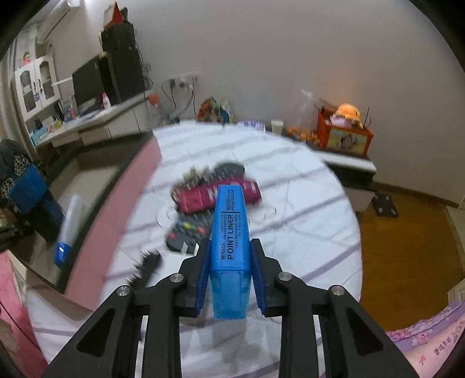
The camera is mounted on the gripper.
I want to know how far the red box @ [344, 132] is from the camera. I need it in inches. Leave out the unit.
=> 31.0
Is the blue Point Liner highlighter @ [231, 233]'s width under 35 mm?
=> yes
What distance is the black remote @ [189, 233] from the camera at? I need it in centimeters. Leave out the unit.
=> 18.3
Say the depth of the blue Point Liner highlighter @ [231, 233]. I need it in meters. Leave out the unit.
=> 0.117
